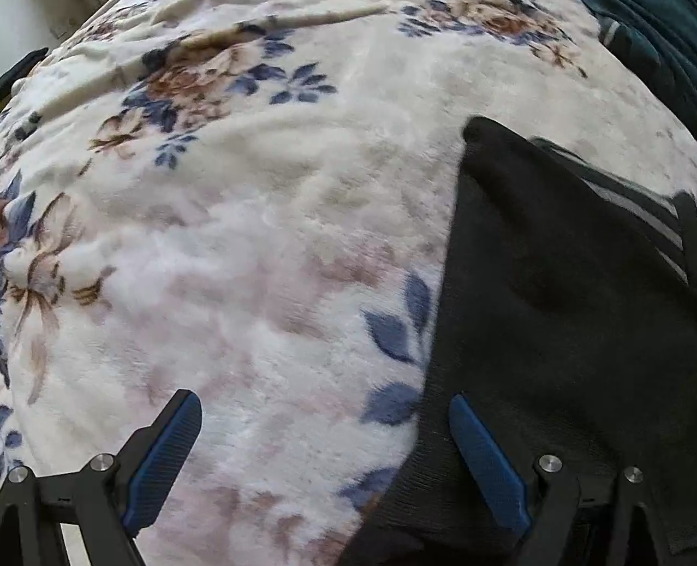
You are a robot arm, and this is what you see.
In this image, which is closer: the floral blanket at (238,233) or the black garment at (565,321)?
black garment
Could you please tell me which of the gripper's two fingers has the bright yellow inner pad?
Neither; both inner pads are blue.
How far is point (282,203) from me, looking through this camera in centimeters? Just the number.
15.4
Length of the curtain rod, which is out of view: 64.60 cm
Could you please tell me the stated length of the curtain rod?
64.60 cm
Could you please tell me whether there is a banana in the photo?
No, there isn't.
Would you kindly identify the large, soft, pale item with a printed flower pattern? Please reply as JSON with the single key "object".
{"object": "blanket"}
